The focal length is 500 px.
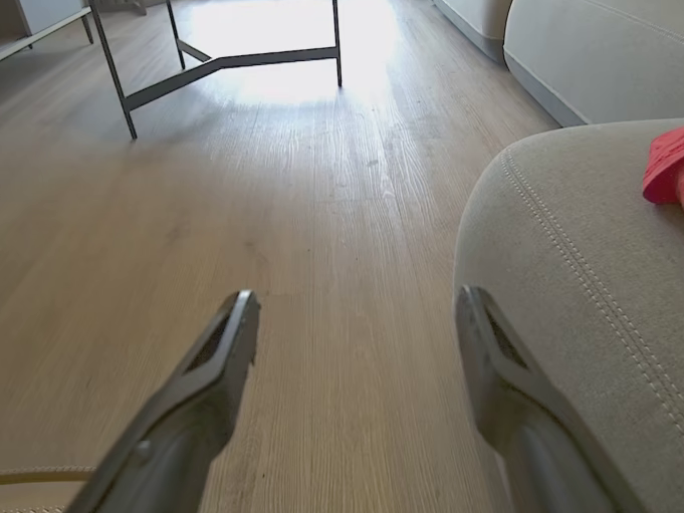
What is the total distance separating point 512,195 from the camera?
43.8 centimetres

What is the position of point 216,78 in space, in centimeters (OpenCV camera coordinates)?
(-45.8, -64.8, 177.3)

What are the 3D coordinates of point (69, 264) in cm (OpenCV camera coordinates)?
(-52.2, 1.5, 96.0)

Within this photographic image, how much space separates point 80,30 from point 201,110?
1.623 m

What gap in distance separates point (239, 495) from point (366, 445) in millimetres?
154

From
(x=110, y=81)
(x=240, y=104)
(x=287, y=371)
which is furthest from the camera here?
(x=110, y=81)

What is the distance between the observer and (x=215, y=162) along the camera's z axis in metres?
1.247

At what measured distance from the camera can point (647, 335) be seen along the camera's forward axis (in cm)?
27.5

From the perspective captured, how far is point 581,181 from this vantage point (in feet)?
1.281

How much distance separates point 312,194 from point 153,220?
0.344 metres

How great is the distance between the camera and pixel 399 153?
1211 millimetres

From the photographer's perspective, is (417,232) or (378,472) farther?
(417,232)

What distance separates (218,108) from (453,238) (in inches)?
38.00

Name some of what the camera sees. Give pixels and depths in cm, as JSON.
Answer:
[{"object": "seat", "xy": [664, 345], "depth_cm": 26.5}]

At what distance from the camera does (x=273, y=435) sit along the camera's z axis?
634 millimetres

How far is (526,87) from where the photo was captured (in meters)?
1.364

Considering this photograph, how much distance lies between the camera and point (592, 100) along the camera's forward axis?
1.003 metres

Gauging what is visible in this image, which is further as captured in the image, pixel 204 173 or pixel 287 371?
pixel 204 173
